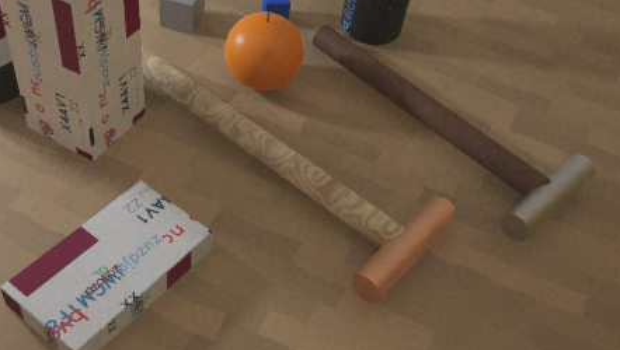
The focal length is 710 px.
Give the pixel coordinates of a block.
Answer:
(277, 3)

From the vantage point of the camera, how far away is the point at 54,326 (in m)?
0.462

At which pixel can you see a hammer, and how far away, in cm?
(467,139), 64.6 cm

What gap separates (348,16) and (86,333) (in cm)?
43.6

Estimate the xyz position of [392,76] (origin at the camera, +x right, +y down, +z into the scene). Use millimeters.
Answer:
(79, -95, 685)

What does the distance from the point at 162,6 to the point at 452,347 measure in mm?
435

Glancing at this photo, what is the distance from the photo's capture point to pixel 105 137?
596 millimetres

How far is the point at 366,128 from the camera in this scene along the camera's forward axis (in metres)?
0.669

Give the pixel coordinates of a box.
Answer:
(69, 4)

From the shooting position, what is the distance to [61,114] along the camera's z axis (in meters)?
0.571

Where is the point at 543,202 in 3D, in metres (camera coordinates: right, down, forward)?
(0.195, 0.023, 0.599)

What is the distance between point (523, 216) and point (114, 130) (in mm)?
352

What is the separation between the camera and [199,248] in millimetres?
530

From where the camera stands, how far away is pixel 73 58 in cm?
51.5

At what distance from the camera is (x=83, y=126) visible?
0.567 meters

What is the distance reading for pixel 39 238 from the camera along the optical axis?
0.535 metres
